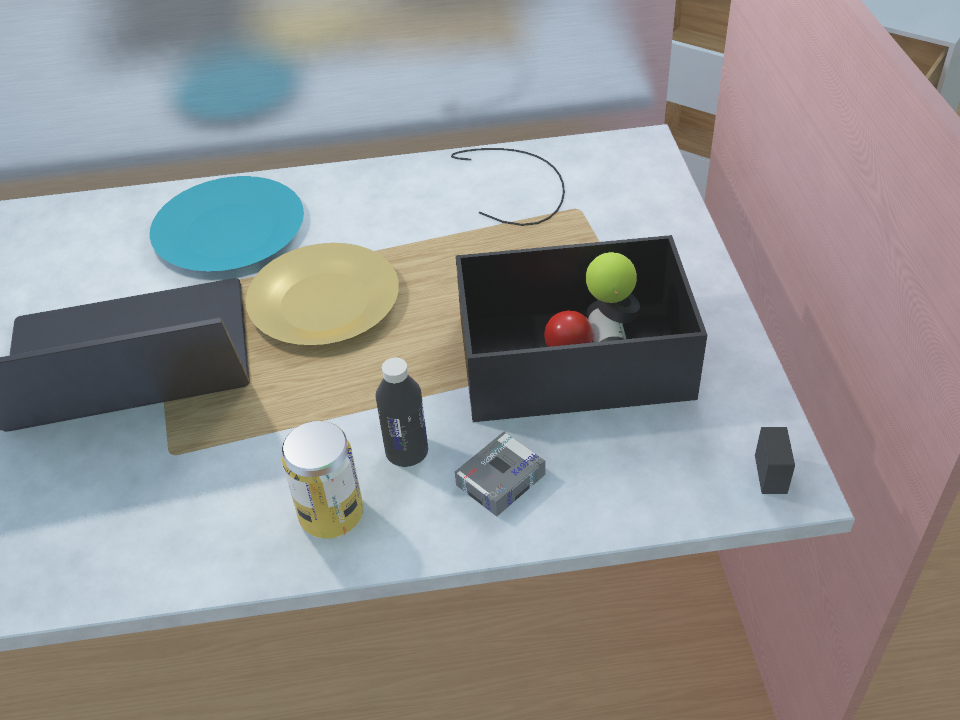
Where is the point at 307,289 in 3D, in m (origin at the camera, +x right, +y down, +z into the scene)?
(-0.260, -0.106, 1.568)

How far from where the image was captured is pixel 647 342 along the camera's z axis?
1297 mm

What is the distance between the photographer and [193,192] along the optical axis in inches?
68.14

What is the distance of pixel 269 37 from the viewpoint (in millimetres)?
1684

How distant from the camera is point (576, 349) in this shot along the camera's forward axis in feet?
4.245

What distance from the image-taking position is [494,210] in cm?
169.1

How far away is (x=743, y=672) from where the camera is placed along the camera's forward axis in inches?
79.71

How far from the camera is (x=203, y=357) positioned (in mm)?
1319

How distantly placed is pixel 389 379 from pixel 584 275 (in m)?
0.374

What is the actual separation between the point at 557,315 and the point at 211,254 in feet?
1.909

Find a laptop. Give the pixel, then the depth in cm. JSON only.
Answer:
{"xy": [124, 358], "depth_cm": 127.2}

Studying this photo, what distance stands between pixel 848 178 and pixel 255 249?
34.73 inches

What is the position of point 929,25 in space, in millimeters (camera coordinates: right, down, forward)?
(947, -704, 2196)

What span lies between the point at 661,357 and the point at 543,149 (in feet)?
2.029

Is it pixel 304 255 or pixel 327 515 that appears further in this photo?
pixel 304 255

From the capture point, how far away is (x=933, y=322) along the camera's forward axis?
1.178 m

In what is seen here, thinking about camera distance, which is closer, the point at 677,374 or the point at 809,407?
the point at 677,374
